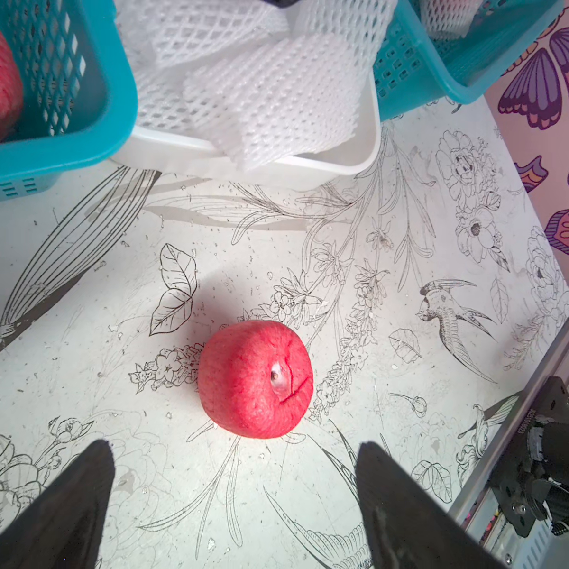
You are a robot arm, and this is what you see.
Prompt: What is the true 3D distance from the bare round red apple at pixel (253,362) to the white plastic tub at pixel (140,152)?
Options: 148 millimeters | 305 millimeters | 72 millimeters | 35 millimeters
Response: 148 millimeters

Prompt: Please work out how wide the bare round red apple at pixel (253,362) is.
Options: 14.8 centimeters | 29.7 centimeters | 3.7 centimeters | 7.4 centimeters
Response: 7.4 centimeters

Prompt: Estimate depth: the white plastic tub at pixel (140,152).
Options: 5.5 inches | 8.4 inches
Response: 8.4 inches

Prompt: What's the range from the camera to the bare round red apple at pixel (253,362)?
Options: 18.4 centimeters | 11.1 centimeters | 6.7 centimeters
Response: 18.4 centimeters

